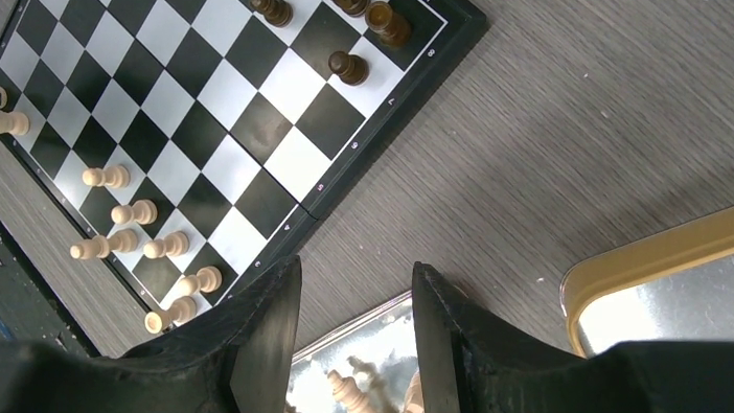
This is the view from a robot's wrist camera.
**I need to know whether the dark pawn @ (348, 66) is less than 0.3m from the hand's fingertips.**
Yes.

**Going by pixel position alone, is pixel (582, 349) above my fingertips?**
No.

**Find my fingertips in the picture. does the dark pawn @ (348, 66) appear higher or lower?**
Higher.

